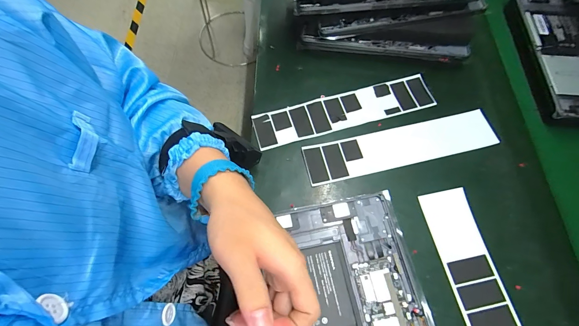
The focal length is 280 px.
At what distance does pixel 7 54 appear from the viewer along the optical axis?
0.171m

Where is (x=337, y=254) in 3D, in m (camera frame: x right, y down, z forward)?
(0.053, 0.101, 0.309)

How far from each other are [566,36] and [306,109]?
0.442 m

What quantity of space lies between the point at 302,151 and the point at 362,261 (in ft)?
0.518

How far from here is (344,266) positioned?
30.5 centimetres

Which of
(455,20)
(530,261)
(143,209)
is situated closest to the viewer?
(143,209)

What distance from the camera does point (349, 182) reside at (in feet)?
1.212

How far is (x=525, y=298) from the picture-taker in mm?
312

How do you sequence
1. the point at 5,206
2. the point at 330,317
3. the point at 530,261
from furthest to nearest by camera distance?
the point at 530,261 > the point at 330,317 > the point at 5,206

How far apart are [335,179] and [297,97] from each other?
138mm

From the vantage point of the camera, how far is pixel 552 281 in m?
0.314

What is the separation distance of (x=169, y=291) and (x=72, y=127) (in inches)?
7.66

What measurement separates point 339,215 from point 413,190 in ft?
0.364

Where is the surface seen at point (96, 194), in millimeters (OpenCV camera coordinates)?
(-141, 23, 205)

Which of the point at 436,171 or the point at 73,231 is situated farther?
the point at 436,171

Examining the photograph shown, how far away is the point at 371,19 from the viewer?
410mm

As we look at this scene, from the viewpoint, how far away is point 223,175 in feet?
0.803

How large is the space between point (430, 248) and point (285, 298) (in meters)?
0.207

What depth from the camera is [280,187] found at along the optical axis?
0.372 metres

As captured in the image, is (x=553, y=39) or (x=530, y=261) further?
(x=553, y=39)

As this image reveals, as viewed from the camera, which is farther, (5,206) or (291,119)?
(291,119)

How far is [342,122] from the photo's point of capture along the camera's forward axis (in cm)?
40.4

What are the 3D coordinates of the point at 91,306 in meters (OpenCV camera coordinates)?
(-0.136, 0.098, 0.192)
